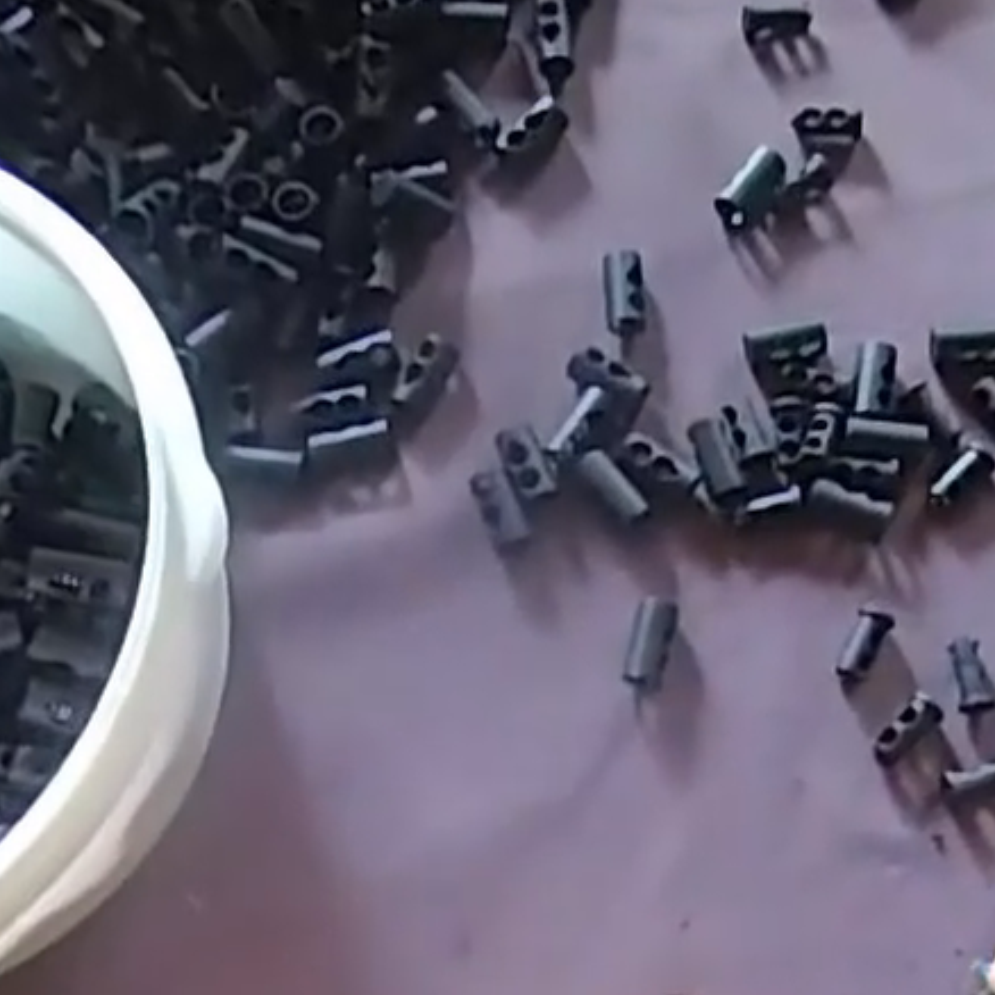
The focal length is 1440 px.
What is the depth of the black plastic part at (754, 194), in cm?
33.7
